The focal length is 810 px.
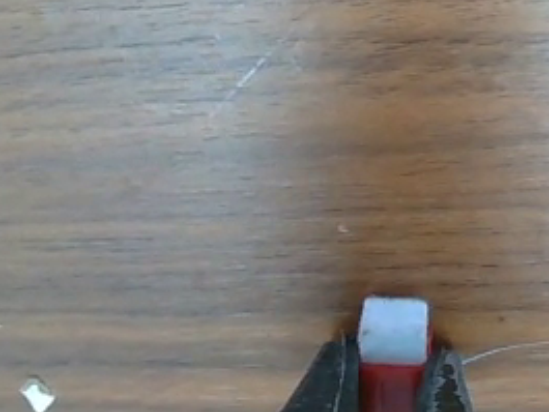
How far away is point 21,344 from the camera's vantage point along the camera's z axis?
0.535 ft

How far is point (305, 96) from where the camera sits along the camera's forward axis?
0.125 meters

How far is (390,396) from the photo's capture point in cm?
13.3

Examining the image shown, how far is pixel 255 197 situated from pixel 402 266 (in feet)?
0.090

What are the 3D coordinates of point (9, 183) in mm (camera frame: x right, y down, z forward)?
(-43, -4, 144)

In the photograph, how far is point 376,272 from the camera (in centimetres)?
14.0

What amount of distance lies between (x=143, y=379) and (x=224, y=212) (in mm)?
43

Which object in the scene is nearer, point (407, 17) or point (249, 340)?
point (407, 17)

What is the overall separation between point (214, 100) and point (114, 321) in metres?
0.050

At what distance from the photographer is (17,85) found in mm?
134

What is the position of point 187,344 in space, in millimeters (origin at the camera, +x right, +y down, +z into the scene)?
(-16, 26, 156)

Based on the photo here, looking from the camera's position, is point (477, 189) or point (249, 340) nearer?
point (477, 189)

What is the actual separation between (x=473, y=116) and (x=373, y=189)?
0.067ft

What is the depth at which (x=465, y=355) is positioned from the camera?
146mm

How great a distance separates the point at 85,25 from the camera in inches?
4.99

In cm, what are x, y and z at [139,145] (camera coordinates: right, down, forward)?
(-2.1, -0.9, 13.6)

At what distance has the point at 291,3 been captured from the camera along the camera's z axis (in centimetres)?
11.9

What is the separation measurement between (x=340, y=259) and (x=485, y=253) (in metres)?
0.025

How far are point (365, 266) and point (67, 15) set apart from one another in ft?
0.199

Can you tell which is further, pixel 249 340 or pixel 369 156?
pixel 249 340

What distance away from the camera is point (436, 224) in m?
0.133
